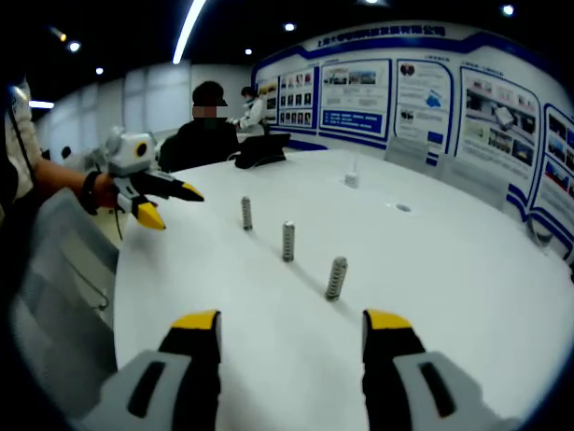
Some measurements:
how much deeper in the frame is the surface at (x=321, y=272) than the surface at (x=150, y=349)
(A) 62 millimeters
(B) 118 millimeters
B
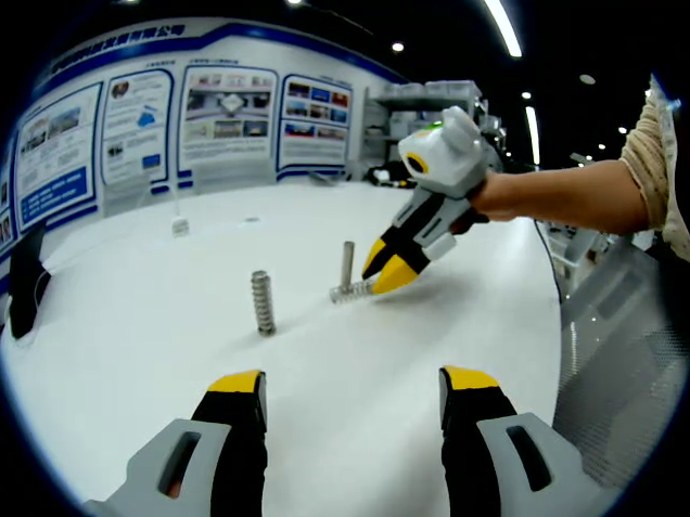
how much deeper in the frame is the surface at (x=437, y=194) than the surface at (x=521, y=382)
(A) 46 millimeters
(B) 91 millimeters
B
